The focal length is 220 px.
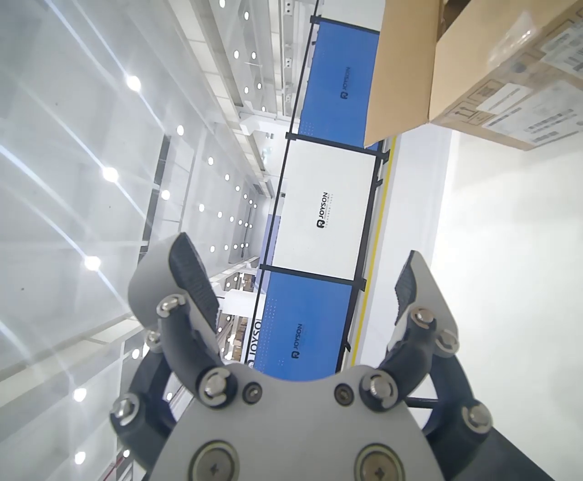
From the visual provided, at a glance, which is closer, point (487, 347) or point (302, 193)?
point (487, 347)

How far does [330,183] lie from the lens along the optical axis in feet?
8.08

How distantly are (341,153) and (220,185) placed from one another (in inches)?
241.07

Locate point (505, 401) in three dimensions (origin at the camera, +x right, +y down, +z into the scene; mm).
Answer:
(280, 216, 260)

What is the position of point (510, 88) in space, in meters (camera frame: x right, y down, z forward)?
(0.214, -0.153, 0.194)

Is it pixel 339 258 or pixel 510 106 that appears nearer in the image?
pixel 510 106

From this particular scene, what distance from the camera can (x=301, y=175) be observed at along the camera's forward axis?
96.38 inches

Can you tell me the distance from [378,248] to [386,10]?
207.9 cm

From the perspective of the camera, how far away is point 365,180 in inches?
97.58

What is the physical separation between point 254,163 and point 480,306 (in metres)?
8.60

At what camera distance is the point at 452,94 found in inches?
9.56

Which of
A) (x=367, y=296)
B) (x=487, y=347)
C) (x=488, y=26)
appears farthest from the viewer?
(x=367, y=296)

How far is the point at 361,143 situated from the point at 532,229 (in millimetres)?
2484

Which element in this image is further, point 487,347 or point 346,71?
point 346,71

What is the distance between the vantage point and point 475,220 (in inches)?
14.64

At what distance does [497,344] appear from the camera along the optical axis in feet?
0.96

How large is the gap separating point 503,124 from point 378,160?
8.035ft

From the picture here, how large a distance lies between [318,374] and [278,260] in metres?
1.37

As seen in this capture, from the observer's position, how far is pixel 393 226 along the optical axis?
2.02 m

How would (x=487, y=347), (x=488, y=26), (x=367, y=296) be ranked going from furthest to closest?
(x=367, y=296), (x=487, y=347), (x=488, y=26)

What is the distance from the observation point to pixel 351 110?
243.2 cm

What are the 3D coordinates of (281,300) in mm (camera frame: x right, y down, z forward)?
(-175, 681, 2466)

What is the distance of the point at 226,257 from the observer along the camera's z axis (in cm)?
773.4
